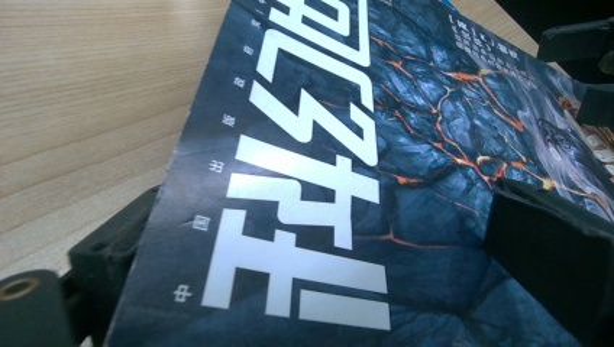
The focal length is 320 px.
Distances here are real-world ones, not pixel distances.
I want to know how far the spot at pixel x=304, y=308 is from the spot at pixel x=220, y=104. No need to be exact. Answer: 5 cm
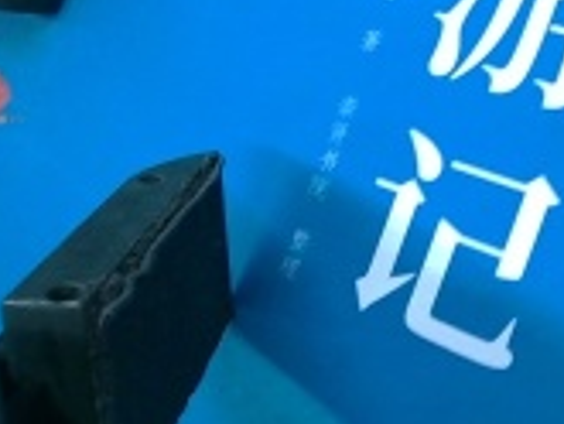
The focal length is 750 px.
I want to know how far the spot at pixel x=203, y=111 is from the spot at pixel x=203, y=210. No need to be exact. Answer: 3 cm
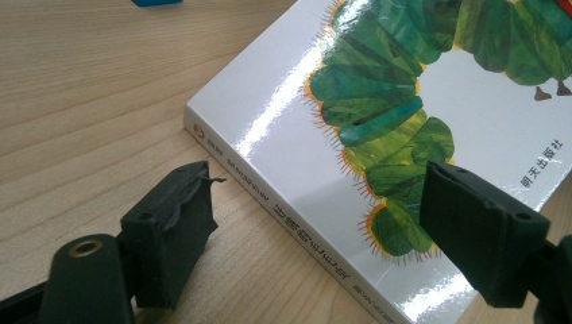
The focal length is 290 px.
I want to know how far the spot at pixel x=178, y=208 is from the spot at pixel x=393, y=132. No need to be exact. Answer: 8 cm
